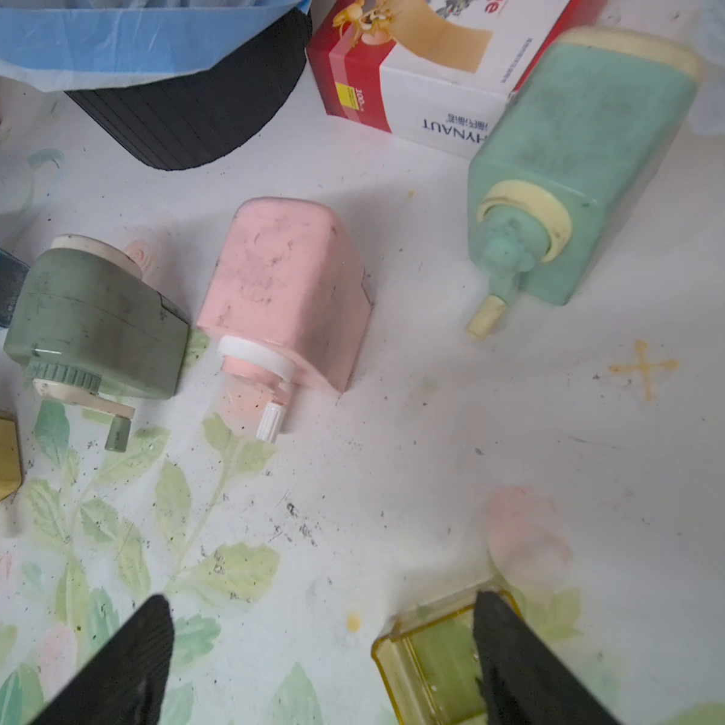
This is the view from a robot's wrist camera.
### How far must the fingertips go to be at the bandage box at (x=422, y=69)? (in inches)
9.4

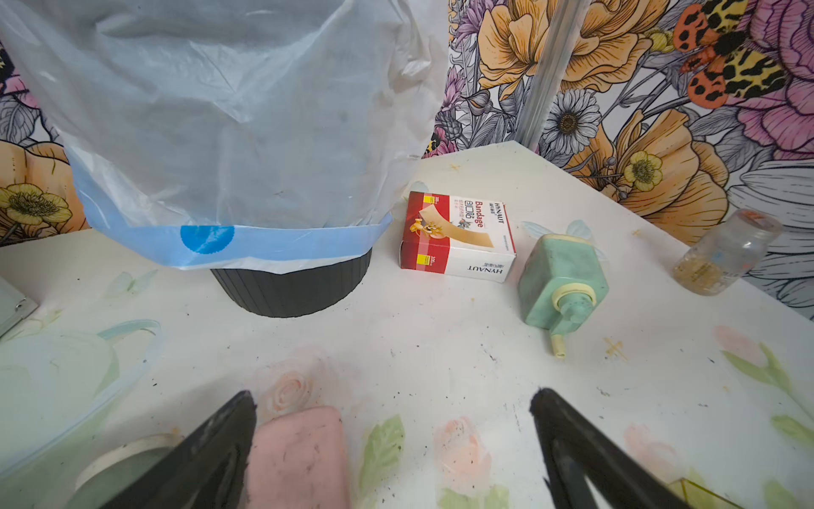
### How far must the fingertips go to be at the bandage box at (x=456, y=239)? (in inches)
10.4

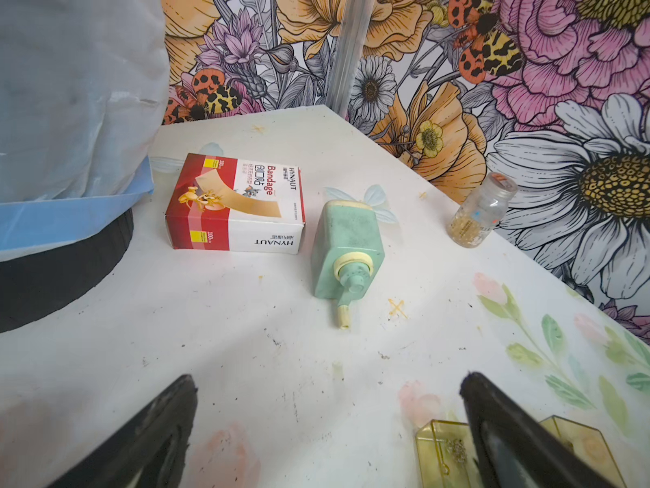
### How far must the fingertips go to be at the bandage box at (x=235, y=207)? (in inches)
8.9

